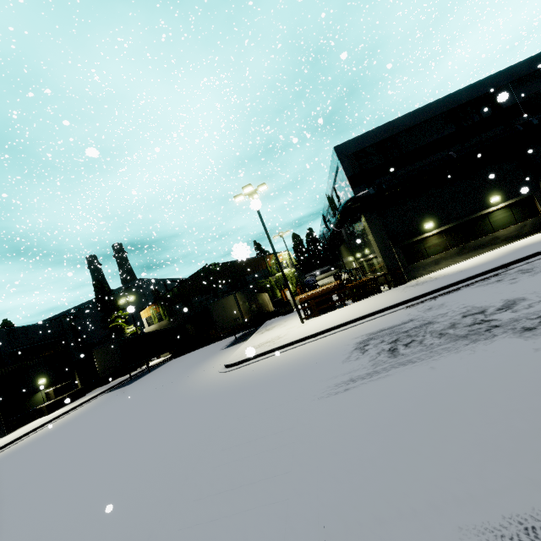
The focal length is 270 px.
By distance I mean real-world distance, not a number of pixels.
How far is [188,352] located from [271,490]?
3446 cm

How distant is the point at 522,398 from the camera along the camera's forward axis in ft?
13.6

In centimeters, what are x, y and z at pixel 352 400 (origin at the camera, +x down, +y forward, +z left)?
(294, 613, -185)

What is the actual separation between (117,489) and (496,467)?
24.4ft

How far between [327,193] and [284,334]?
1845 centimetres

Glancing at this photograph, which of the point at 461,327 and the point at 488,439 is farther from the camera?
the point at 461,327

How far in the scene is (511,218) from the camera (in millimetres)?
18219

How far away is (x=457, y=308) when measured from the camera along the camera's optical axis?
9.53m

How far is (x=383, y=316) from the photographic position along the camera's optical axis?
12633 millimetres

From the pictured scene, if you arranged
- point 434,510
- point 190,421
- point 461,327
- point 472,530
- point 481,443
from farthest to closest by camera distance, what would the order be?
point 190,421 → point 461,327 → point 481,443 → point 434,510 → point 472,530

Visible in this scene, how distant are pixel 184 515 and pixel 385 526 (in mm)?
3327

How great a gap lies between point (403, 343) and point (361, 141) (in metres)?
16.2

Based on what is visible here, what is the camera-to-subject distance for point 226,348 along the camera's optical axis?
2269 centimetres

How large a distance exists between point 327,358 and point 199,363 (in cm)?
1381

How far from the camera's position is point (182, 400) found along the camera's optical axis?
11930 mm

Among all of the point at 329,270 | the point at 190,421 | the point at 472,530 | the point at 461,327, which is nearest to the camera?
the point at 472,530

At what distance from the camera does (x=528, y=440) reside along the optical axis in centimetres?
340

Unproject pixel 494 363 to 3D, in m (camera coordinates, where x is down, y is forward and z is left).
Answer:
(1.84, 5.38, -4.45)

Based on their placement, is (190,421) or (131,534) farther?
(190,421)

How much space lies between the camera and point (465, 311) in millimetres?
8984

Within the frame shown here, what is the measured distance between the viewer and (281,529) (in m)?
3.53

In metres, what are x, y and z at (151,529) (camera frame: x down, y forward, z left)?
(4.30, 4.49, 1.97)

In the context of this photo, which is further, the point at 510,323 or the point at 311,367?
the point at 311,367
